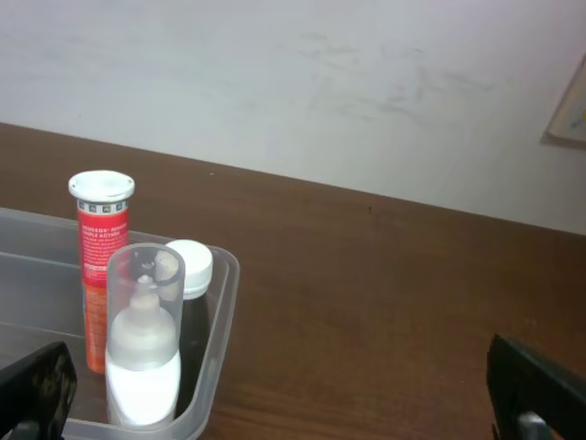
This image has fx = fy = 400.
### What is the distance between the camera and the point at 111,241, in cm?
It's about 21.6 cm away.

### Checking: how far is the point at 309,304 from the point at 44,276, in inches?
Somewhere around 8.8 in.

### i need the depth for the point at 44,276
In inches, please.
Somewhere near 10.2 in.

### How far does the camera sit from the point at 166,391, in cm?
Around 15.9 cm.

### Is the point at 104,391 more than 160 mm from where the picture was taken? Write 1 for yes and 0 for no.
1

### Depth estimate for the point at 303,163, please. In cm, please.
The point at 303,163 sits about 62.1 cm away.

